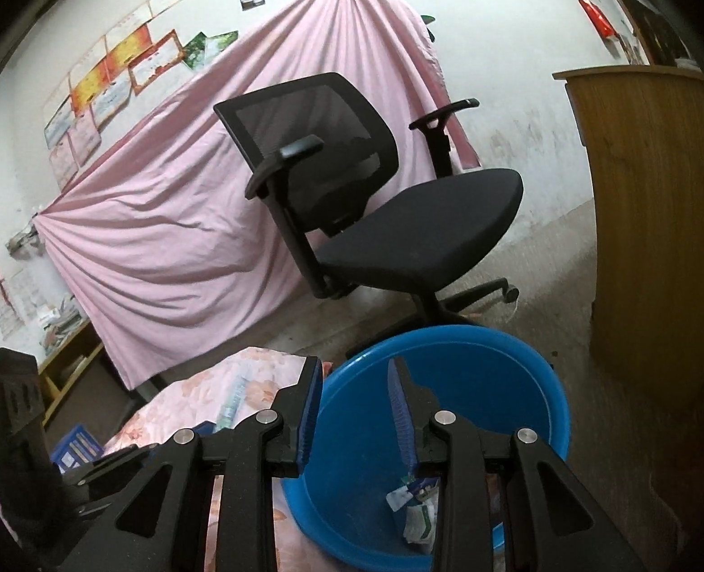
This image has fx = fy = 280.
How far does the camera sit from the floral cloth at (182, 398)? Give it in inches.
13.1
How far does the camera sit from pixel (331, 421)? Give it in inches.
11.7
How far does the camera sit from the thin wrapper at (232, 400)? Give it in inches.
11.0
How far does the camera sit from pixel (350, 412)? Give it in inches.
12.5
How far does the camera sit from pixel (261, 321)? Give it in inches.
46.9
